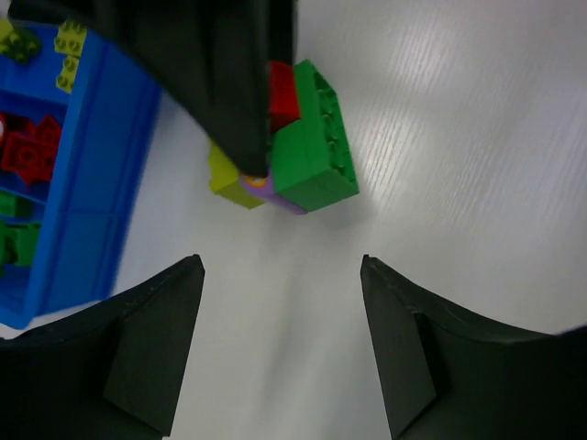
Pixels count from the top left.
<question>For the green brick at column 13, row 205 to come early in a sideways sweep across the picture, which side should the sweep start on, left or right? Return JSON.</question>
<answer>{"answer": "left"}</answer>
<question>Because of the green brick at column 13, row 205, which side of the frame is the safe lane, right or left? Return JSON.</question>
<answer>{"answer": "right"}</answer>
